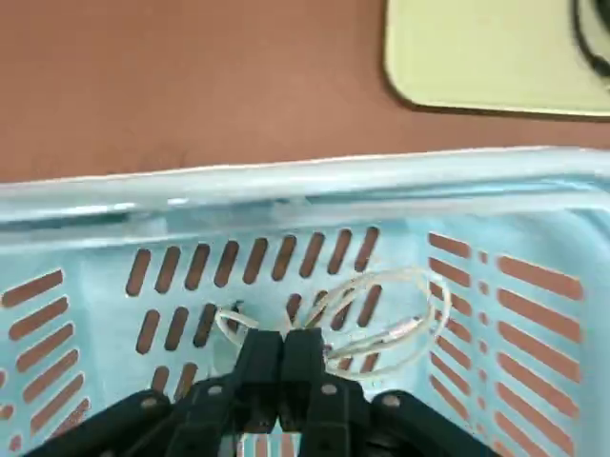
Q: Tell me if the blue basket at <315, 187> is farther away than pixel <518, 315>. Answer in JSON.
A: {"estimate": false}
